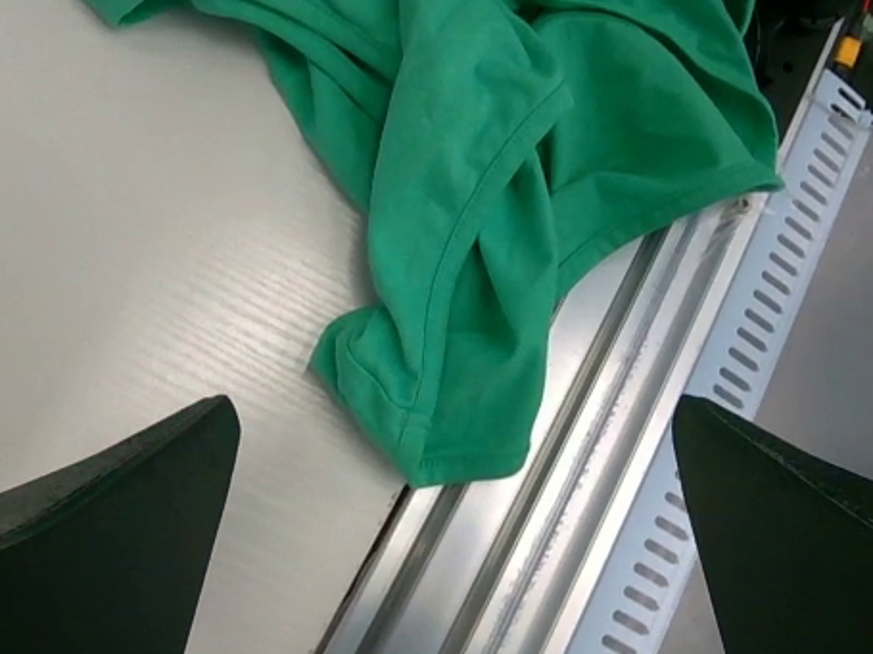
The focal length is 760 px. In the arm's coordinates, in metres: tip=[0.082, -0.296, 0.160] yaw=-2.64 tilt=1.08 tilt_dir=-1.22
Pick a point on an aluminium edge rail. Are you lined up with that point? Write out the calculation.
Aluminium edge rail: at (574, 564)
Spot straight below the gripper: (351, 433)
Gap right in the picture ≈ 0.094 m
Gap up in the picture ≈ -0.053 m
Picture right, in the arm's axes = (cos(yaw), sin(yaw)) = (cos(-2.64), sin(-2.64)) = (-0.877, -0.481)
Picture up, in the arm's axes = (-sin(yaw), cos(yaw)) = (0.481, -0.877)
Move = gap right * picture right + gap up * picture up = 0.094 * (-0.877, -0.481) + (-0.053) * (0.481, -0.877) = (-0.108, 0.001) m
New position = tip + move = (0.082, -0.296) + (-0.108, 0.001) = (-0.026, -0.295) m
Distance to move = sqrt((-0.108)^2 + 0.001^2) = 0.108 m
Lined up (within 0.02 m)? 0.108 >= 0.02, so no
